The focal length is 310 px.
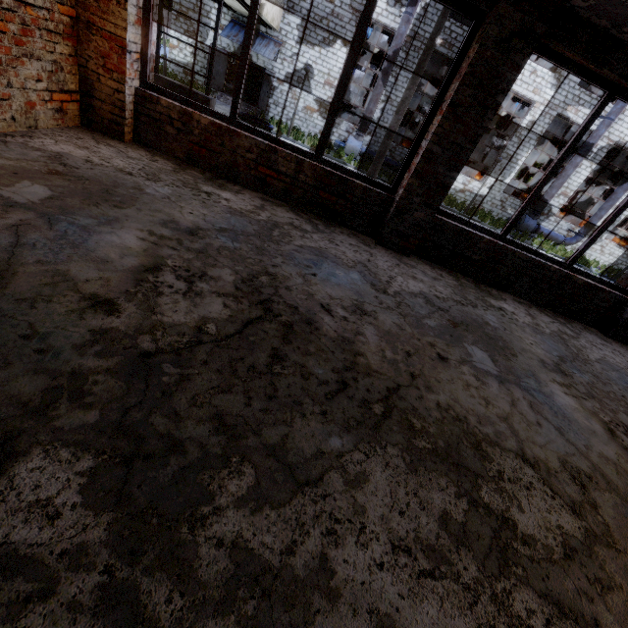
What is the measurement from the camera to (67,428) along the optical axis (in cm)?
140

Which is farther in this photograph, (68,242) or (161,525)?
(68,242)

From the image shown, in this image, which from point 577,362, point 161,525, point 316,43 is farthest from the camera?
point 316,43

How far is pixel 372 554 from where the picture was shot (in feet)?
4.74

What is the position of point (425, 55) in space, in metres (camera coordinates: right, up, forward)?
(4.26, 9.88, 12.00)

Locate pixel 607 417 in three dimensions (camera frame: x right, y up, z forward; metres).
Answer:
(3.08, -1.08, 3.29)

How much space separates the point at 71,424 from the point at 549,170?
5.99 meters

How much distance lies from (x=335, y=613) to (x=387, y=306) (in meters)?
2.64

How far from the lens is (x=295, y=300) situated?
9.41 ft

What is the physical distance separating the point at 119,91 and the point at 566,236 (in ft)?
96.9

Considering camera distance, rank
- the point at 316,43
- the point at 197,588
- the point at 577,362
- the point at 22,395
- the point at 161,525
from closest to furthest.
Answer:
1. the point at 197,588
2. the point at 161,525
3. the point at 22,395
4. the point at 577,362
5. the point at 316,43

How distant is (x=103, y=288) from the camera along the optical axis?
6.97 feet

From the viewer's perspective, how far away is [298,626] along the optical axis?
1164mm

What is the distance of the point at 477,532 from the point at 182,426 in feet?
5.55

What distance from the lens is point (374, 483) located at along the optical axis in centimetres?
173

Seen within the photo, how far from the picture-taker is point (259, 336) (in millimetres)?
2322

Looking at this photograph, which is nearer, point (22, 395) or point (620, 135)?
point (22, 395)

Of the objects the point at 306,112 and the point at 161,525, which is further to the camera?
the point at 306,112

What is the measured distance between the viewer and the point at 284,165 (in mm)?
4613

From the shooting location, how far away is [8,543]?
1.06 meters

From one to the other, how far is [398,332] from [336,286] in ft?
2.68

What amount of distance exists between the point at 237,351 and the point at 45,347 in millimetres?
1017

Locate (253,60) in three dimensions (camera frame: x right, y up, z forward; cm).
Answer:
(-373, 1569, 1942)
